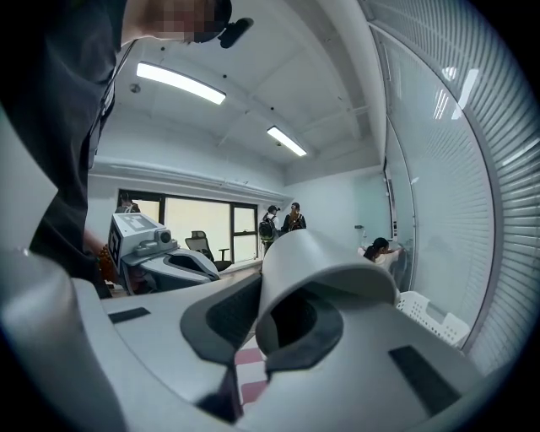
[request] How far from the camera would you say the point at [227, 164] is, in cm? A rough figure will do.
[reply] approx. 323 centimeters
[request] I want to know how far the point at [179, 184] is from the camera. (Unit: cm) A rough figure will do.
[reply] approx. 231 centimeters
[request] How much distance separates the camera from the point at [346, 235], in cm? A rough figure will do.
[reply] approx. 325 centimeters
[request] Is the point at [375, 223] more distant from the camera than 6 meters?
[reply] no
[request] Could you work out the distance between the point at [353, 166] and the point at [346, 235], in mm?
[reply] approx. 2008 millimeters
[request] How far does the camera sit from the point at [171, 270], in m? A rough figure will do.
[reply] approx. 0.13 meters
